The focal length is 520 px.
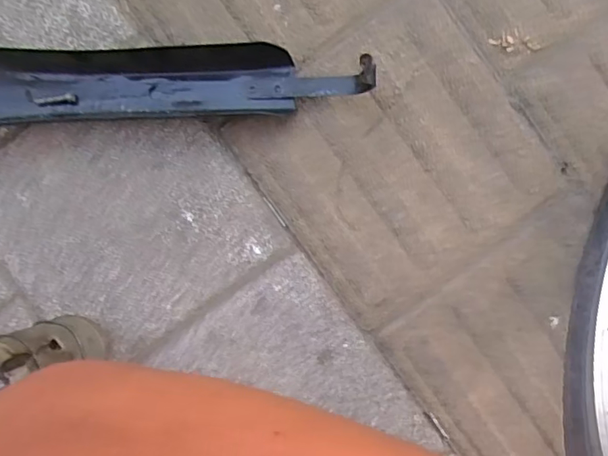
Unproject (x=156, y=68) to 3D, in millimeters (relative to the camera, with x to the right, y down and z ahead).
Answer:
(-134, -147, 507)

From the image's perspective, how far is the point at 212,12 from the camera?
1.687 feet

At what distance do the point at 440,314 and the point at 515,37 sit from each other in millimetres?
277

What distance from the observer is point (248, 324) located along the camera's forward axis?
513mm

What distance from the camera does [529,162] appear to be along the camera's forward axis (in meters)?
0.500

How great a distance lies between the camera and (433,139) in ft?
1.653

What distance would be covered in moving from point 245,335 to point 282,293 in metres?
0.057

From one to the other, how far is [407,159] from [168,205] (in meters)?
0.235

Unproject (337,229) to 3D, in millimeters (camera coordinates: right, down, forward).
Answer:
(34, 3, 504)

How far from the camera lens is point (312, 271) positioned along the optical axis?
0.508 m

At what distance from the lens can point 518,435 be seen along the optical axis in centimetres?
48.9

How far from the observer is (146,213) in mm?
519

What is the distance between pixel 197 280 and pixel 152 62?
8.16 inches

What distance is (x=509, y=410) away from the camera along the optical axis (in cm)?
49.1

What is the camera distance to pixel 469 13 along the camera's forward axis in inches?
19.93

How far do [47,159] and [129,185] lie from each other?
3.21 inches

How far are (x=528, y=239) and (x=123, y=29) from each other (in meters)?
0.441

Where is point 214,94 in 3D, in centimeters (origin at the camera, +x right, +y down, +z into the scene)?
(-8.3, -12.5, 51.1)
